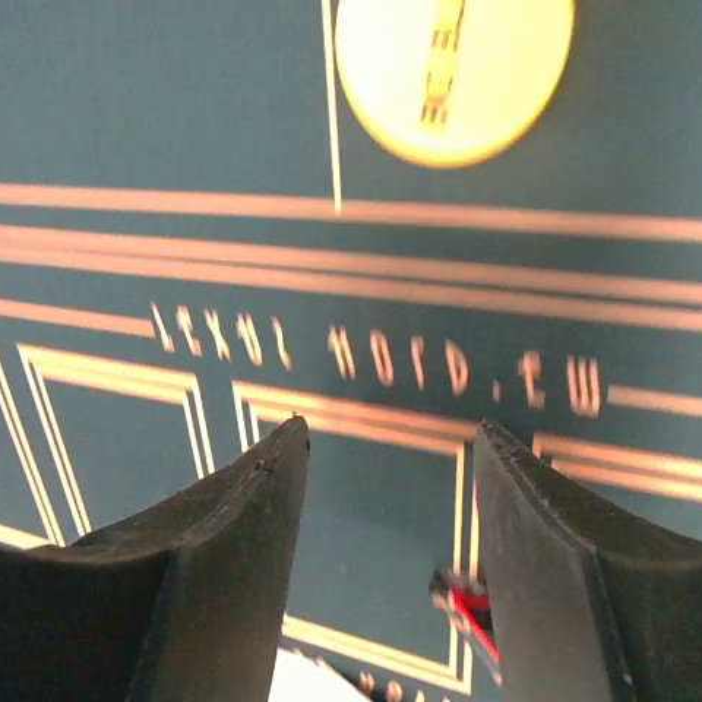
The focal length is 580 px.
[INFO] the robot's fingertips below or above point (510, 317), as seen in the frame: below
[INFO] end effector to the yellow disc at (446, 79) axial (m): 0.036
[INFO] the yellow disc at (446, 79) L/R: right
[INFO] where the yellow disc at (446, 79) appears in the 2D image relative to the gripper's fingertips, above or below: above
